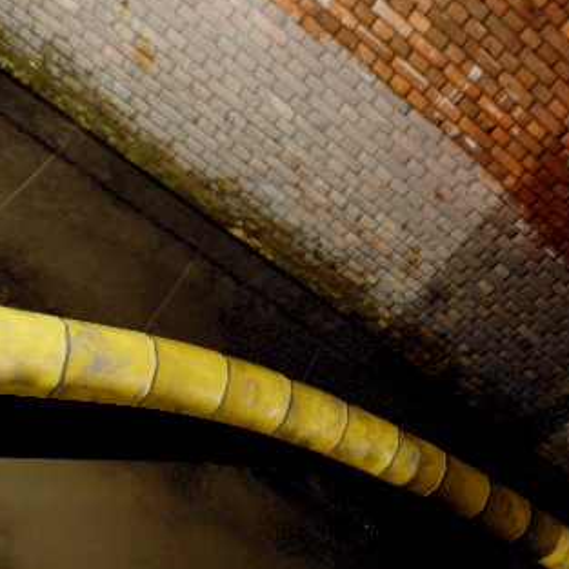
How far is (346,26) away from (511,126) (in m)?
1.33

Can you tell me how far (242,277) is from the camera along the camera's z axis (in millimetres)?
4925

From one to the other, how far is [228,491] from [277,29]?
3.13 m

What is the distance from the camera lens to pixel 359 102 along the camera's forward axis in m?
4.24

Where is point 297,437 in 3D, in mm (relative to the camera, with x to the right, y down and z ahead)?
(97, 1023, 3796)

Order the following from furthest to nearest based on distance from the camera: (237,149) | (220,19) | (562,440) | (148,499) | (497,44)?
(562,440), (237,149), (220,19), (497,44), (148,499)

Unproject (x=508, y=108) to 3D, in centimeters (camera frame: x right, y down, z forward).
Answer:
(157, -121, 404)

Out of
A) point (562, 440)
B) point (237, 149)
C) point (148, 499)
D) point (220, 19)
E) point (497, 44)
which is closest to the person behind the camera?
point (148, 499)

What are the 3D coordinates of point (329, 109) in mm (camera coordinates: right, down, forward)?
(349, -1239, 4305)

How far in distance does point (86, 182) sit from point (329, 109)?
1.92m

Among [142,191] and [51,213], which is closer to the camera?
[51,213]

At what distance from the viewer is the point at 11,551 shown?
2.79 meters

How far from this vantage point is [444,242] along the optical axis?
15.1ft

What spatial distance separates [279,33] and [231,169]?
103cm

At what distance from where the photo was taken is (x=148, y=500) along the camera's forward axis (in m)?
3.41

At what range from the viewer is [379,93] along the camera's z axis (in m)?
4.19

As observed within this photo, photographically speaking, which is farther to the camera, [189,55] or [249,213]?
[249,213]

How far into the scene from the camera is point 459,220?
4.49m

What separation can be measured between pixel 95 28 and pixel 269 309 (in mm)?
2368

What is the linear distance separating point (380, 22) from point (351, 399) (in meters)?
2.85

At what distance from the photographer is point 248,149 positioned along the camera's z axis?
14.9ft

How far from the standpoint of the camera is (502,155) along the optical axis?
4.20m

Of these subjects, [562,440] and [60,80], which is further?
[562,440]
